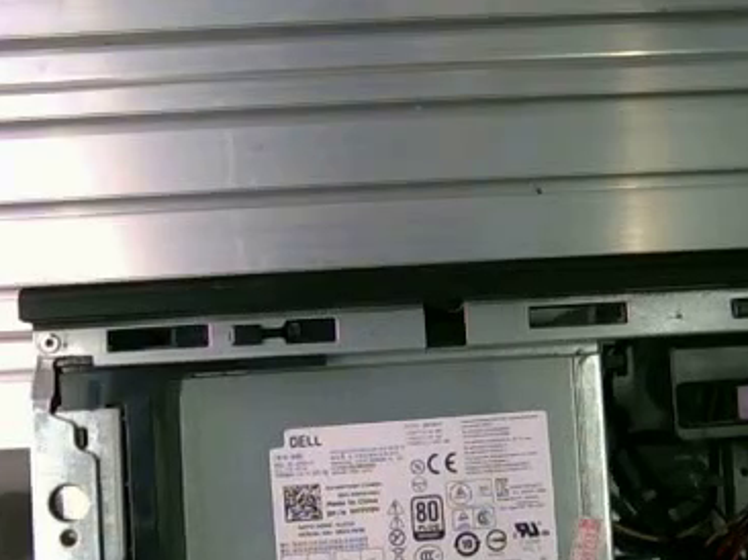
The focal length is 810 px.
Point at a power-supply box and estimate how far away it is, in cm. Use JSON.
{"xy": [375, 514], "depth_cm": 22.2}
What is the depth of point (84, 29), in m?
0.38
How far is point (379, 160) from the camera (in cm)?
38.6
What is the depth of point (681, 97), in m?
0.39
